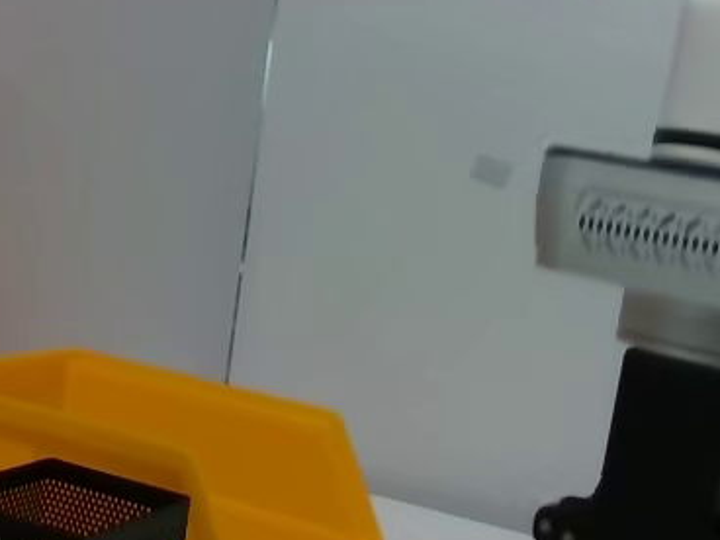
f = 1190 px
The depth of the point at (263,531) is sixty-three centimetres.
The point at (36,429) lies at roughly fifty-four centimetres from the camera.
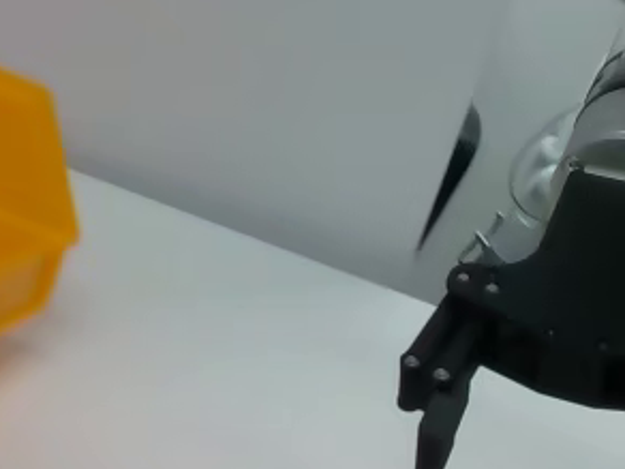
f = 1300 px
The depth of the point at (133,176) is ninety-two centimetres.
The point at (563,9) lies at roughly two hundred forty-three centimetres from the camera.
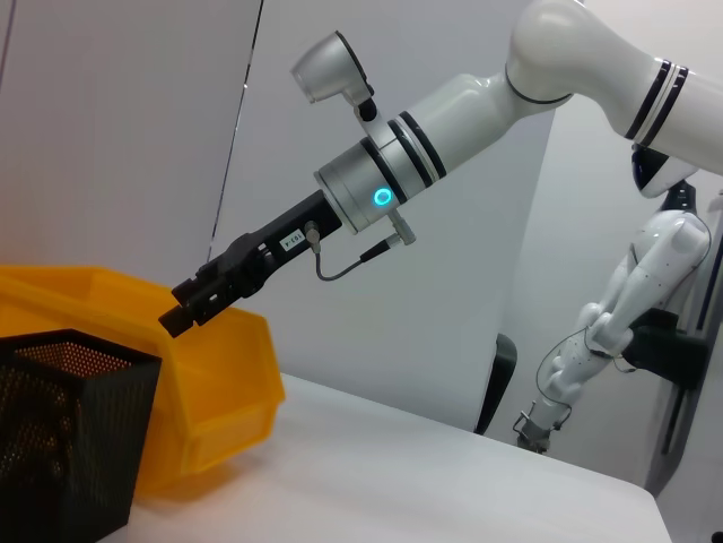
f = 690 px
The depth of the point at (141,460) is forty-seven centimetres.
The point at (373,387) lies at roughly ninety centimetres from the camera.
